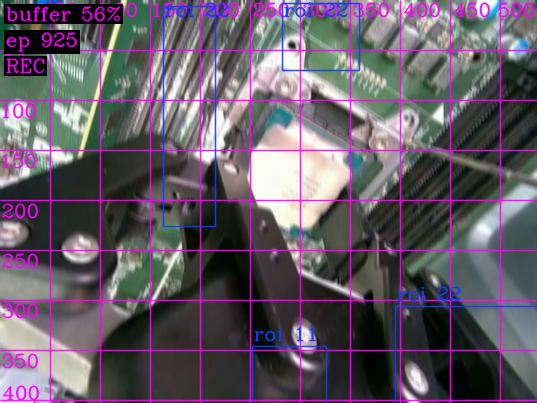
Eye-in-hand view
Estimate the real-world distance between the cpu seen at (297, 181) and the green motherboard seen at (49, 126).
About 11.7 cm.
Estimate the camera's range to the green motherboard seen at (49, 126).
About 15.2 cm.
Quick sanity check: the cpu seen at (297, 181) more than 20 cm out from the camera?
Nope.
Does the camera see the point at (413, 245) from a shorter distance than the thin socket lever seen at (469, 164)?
Nope.
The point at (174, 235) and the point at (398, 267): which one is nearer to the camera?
The point at (398, 267).
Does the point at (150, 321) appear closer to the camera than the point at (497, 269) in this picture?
Yep.
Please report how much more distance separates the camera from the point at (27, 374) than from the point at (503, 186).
About 6.5 cm.
